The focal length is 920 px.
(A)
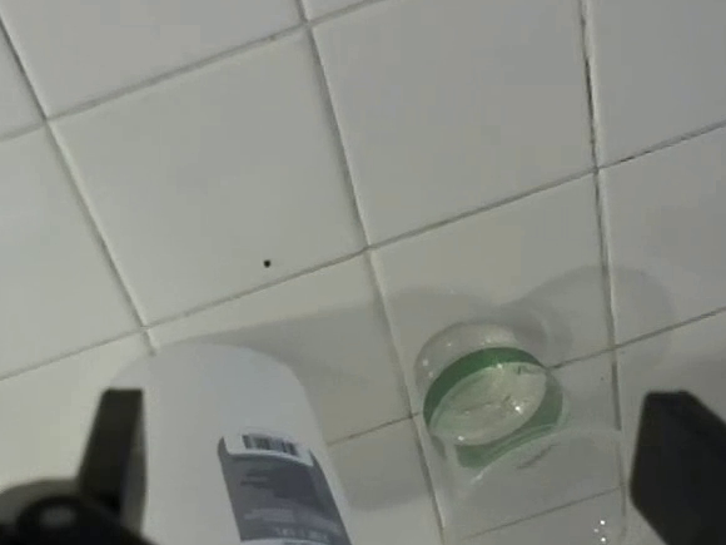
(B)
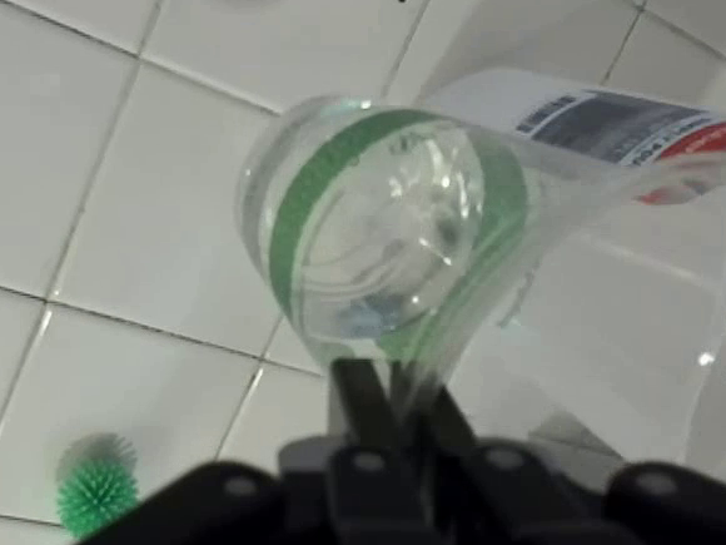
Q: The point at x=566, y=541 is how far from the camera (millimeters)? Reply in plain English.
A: I'd say 105 mm.
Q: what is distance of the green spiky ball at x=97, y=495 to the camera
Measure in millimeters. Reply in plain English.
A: Approximately 403 mm.
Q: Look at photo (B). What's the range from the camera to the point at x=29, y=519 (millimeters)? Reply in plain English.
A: Roughly 420 mm from the viewpoint.
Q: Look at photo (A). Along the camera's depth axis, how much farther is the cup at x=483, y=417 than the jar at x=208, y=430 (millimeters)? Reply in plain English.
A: 95 mm farther.
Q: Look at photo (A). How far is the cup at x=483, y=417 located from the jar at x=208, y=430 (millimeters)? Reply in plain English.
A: approx 158 mm
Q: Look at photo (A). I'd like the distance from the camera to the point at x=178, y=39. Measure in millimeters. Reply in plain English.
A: Roughly 361 mm from the viewpoint.
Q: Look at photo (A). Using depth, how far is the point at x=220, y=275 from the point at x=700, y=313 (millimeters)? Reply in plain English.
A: It comes to 257 mm.
